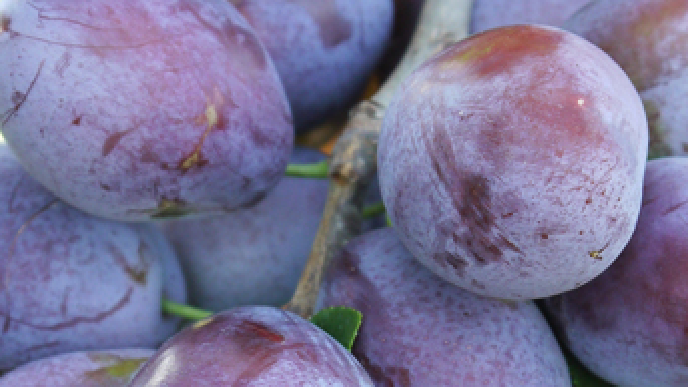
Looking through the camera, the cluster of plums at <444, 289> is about 0.225 m away.
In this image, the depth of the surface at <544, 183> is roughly 0.201 m.
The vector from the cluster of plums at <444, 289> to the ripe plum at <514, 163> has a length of 0.030 m.
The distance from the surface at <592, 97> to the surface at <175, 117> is 0.061 m.
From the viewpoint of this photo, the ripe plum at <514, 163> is 0.202 m away.
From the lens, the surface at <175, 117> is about 0.221 m away.
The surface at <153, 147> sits 0.221 m from the camera.
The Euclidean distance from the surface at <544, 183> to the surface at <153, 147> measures 0.060 m.
